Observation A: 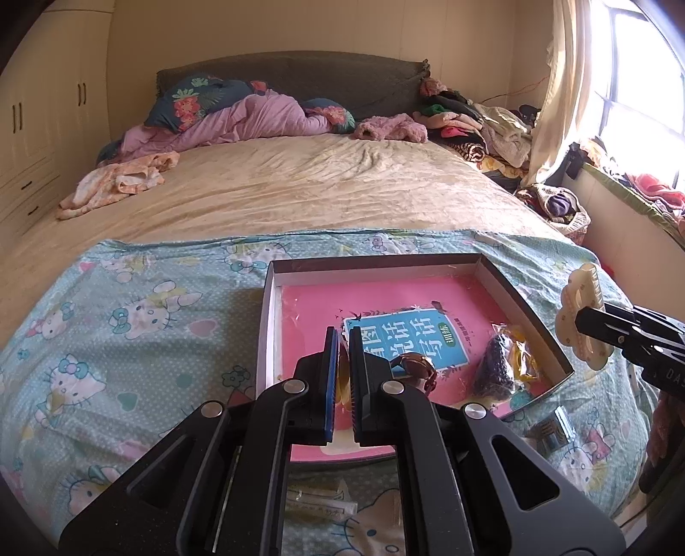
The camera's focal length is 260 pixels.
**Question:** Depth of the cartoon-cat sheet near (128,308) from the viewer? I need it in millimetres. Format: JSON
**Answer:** {"estimate_mm": 258}

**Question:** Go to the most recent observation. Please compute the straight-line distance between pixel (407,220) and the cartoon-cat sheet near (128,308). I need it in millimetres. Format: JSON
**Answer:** {"estimate_mm": 500}

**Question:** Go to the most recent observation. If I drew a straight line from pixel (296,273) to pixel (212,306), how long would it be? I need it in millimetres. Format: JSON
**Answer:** {"estimate_mm": 110}

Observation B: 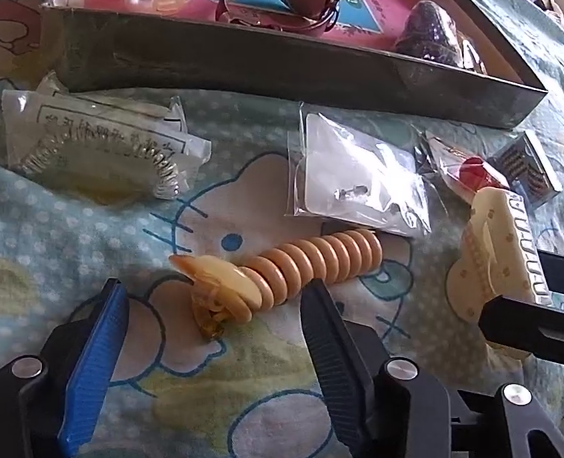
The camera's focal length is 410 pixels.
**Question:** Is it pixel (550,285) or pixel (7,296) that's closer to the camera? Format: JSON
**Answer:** {"estimate": "pixel (7,296)"}

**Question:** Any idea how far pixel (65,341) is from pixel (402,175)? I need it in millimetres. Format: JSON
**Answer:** {"estimate_mm": 145}

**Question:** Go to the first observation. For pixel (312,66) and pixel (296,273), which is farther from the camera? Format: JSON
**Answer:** {"estimate": "pixel (312,66)"}

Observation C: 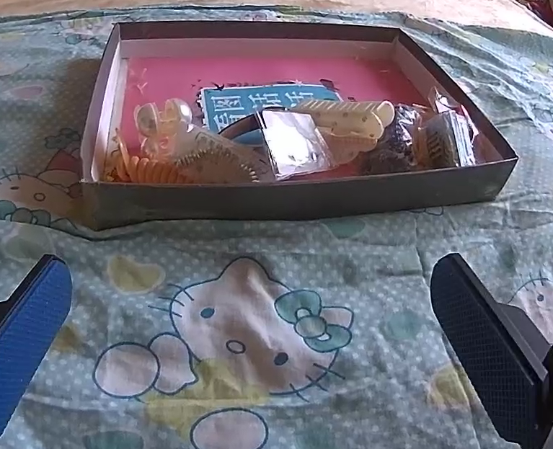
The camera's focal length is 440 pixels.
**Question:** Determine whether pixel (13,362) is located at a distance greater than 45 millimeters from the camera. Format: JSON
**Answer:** {"estimate": true}

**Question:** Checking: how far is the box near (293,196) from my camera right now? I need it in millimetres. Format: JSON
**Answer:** {"estimate_mm": 261}

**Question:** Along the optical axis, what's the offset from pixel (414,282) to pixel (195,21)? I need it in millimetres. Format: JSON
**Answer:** {"estimate_mm": 118}

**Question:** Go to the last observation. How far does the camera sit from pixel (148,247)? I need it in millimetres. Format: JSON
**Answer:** {"estimate_mm": 253}

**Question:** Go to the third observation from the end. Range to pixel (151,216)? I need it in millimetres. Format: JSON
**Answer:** {"estimate_mm": 477}

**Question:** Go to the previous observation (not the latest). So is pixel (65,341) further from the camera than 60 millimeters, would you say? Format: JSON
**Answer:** {"estimate": true}

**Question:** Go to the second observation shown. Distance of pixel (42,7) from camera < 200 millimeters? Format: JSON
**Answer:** {"estimate": true}

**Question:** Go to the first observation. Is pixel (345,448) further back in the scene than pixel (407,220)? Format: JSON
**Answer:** {"estimate": false}

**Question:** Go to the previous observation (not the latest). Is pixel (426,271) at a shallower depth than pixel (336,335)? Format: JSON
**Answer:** {"estimate": false}

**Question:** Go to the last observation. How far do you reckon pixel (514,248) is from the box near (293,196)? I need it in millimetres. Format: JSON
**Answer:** {"estimate_mm": 173}

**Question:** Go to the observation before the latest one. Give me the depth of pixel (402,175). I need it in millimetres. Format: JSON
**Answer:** {"estimate_mm": 174}

